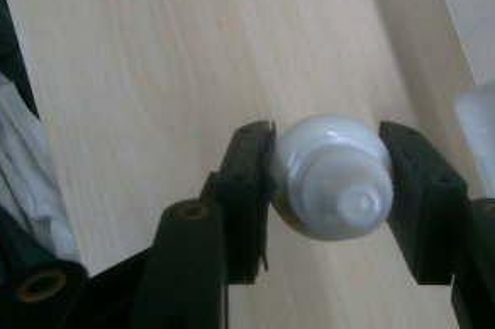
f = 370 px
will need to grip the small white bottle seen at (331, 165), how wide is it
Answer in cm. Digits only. 2.7
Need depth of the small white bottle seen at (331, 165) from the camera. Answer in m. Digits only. 0.079
